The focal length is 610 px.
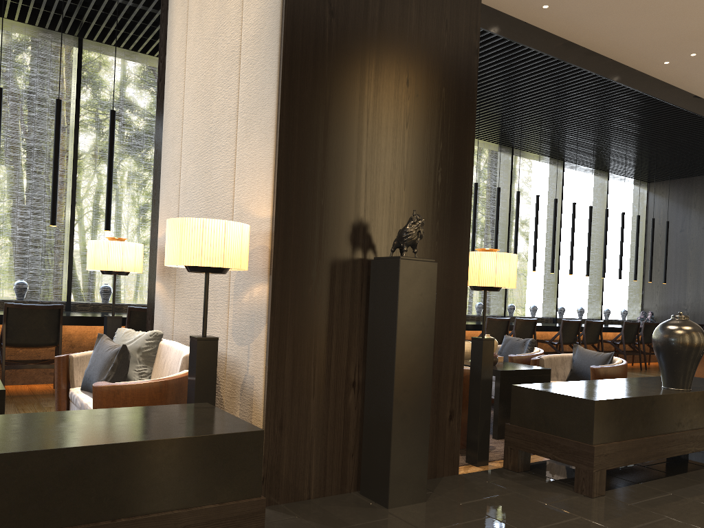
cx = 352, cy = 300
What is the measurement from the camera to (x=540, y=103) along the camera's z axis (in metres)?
8.78

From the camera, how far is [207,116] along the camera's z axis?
12.2ft

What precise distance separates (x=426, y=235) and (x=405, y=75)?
0.86m

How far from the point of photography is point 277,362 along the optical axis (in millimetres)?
2879

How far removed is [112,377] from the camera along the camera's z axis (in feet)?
11.5

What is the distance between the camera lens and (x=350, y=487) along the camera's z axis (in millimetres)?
3132

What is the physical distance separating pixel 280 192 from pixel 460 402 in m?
1.62

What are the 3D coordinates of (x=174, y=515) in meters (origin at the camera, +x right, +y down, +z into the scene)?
(-0.58, 0.70, 1.98)

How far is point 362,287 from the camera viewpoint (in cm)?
314

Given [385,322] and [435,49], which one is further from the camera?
[435,49]

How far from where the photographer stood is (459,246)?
3.50 metres

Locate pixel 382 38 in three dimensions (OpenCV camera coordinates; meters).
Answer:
(0.16, -1.36, 3.16)

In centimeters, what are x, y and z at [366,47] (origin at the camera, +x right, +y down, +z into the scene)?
(8, -129, 311)

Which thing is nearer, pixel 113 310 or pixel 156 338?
pixel 156 338

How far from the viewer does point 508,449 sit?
3704mm

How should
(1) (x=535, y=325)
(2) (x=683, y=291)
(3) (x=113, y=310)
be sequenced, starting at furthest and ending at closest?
1. (2) (x=683, y=291)
2. (1) (x=535, y=325)
3. (3) (x=113, y=310)

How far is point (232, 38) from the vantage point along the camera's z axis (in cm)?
345

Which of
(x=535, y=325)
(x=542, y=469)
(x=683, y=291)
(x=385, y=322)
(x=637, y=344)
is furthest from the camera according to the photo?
(x=683, y=291)

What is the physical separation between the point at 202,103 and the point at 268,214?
4.24 feet

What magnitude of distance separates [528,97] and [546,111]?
0.76m

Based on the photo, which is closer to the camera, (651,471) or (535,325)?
(651,471)

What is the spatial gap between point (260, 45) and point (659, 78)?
7.18 metres

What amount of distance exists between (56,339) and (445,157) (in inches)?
155
